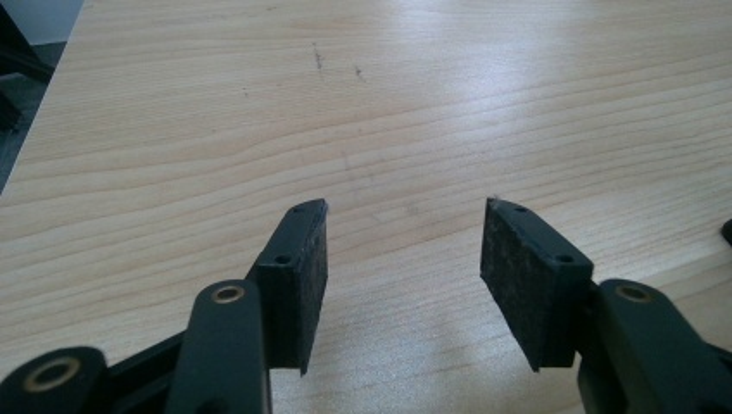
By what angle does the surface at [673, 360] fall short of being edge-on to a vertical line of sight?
58 degrees
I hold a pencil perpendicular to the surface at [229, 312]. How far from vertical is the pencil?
30 degrees
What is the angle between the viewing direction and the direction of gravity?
37 degrees
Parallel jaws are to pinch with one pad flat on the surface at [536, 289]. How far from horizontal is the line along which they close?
3 degrees
